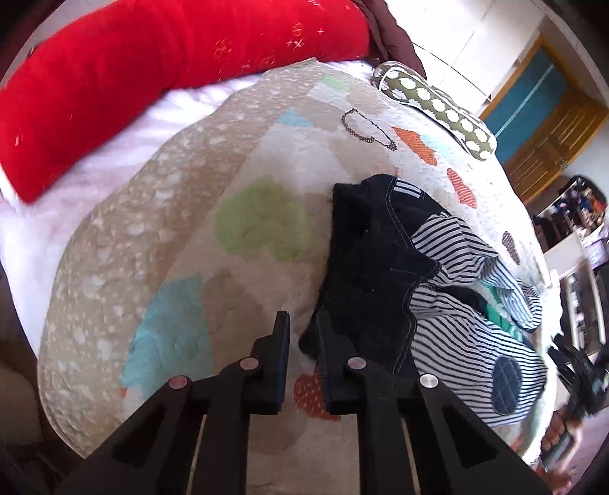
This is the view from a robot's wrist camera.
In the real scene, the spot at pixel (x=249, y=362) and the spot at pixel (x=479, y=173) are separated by 65.5 centimeters, point to point.
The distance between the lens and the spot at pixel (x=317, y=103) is 33.1 centimeters.
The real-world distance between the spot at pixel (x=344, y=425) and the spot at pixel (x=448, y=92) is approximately 225.8 centimeters.
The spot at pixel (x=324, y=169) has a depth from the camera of 24.6 centimeters.
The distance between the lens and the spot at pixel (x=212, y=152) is 21.1 centimeters.
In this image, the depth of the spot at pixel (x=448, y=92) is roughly 131.9 centimeters.
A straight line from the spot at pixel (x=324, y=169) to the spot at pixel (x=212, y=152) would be 12.2 centimeters long.
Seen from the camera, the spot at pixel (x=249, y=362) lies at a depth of 7.6 centimeters.
